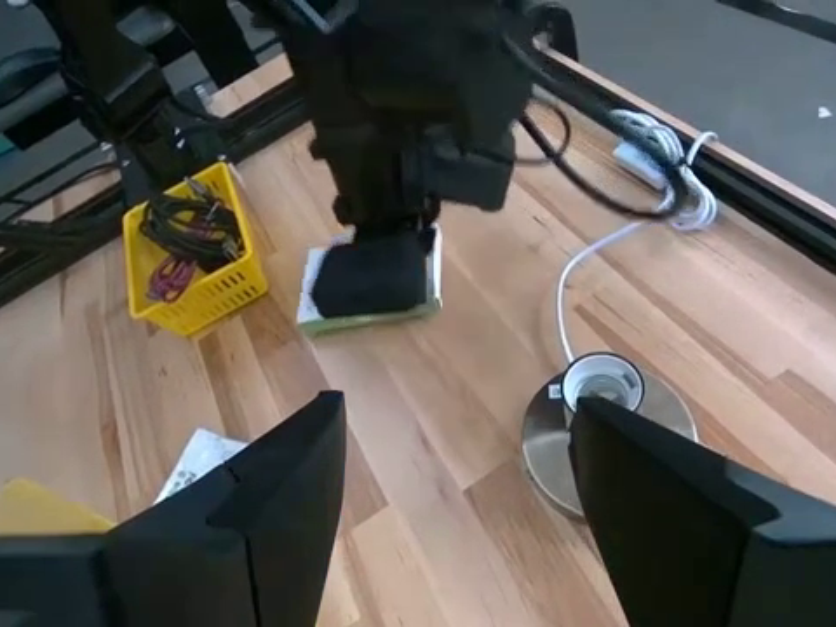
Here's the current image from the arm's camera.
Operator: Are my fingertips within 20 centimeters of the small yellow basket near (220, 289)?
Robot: no
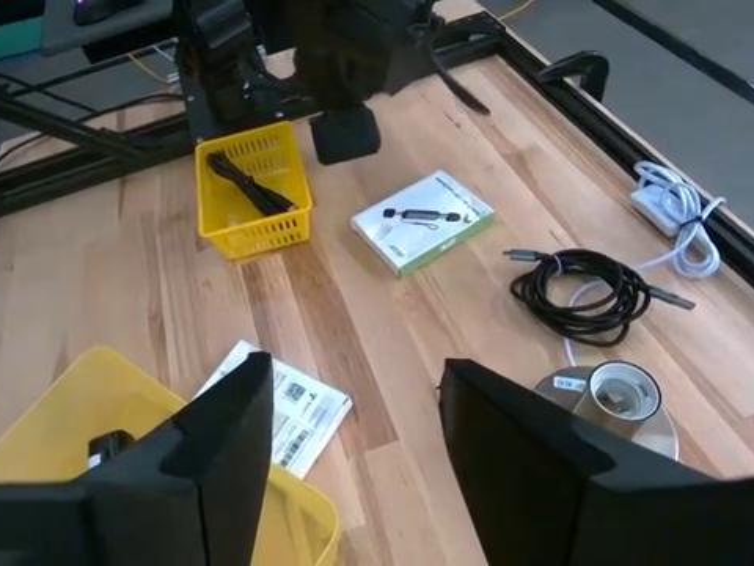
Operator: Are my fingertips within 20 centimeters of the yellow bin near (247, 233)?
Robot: no
